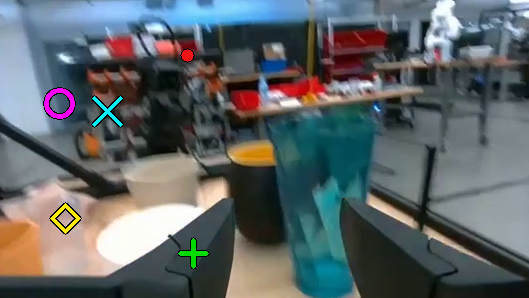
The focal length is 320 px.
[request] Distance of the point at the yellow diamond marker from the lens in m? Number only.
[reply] 0.37
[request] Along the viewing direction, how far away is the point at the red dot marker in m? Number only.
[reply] 2.25
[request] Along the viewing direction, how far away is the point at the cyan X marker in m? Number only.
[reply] 2.29
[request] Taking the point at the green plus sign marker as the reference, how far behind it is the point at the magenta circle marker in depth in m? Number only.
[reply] 4.36
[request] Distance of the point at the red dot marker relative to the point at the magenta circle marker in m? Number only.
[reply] 3.22
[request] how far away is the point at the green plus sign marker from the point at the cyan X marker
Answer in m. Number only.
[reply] 2.51
